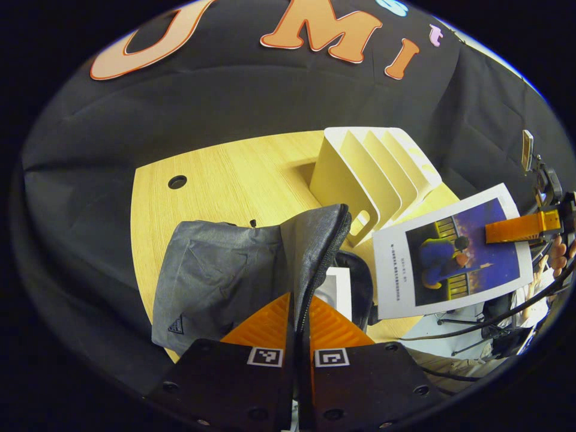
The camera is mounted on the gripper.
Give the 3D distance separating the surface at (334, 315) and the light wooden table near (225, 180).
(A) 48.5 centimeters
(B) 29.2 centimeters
A
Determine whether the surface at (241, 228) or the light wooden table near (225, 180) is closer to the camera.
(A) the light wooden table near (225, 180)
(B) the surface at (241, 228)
B
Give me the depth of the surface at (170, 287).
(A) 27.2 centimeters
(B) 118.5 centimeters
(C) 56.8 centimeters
A
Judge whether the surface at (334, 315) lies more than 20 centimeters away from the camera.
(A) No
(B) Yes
A
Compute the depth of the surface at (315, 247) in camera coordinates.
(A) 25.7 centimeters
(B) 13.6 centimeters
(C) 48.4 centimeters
B
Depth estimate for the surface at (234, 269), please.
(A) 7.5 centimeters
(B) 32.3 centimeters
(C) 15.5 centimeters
B
